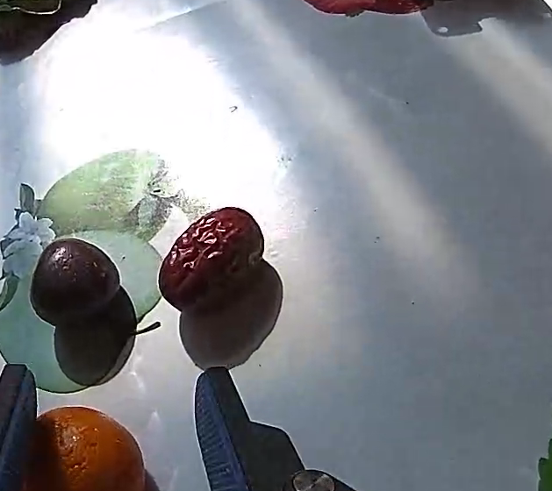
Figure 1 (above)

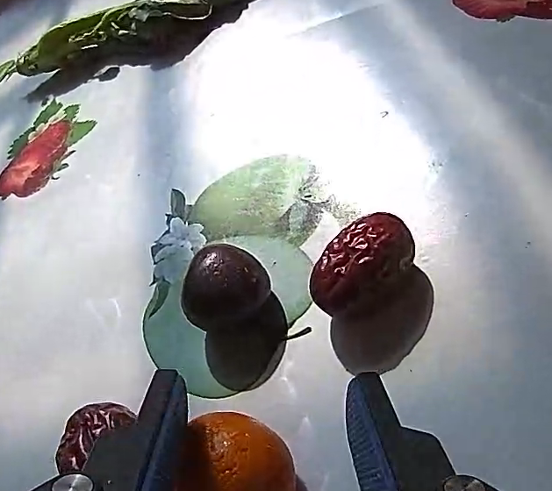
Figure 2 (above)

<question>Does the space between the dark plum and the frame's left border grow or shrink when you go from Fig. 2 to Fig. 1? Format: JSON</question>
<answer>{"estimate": "shrink"}</answer>
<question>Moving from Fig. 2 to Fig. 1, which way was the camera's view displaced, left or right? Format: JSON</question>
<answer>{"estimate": "right"}</answer>
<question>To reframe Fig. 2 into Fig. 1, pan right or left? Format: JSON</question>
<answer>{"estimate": "right"}</answer>
